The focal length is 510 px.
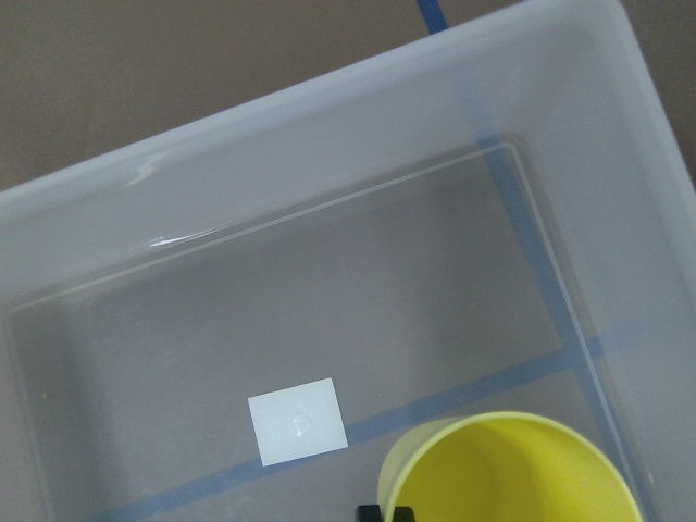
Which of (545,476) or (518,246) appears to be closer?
(545,476)

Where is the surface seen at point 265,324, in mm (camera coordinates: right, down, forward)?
(-42, 31, 260)

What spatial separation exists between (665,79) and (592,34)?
112 millimetres

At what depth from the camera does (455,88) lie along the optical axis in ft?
0.621

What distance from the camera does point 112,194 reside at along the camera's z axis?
0.194 metres

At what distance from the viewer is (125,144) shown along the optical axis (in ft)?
0.917

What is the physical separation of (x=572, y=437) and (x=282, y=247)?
6.19 inches

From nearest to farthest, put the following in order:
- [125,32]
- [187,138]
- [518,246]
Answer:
1. [187,138]
2. [518,246]
3. [125,32]

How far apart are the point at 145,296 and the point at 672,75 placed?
290mm

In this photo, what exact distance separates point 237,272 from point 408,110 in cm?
12.4

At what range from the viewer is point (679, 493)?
0.685 feet

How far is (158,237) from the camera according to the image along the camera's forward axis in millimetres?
264

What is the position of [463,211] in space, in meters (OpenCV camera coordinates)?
(0.058, -0.026, 0.253)

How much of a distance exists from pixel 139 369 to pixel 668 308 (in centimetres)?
24.2

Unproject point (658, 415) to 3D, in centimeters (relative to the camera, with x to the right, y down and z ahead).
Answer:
(12.7, 6.2, 20.7)

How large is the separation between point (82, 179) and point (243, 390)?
0.131 meters

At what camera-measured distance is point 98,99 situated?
0.930ft

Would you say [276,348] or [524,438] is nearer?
[524,438]

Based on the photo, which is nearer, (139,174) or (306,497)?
(139,174)

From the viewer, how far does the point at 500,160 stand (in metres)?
0.253

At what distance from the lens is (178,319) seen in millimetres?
265

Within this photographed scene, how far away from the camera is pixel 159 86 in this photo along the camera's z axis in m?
0.280

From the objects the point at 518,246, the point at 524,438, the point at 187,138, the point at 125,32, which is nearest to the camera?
the point at 187,138
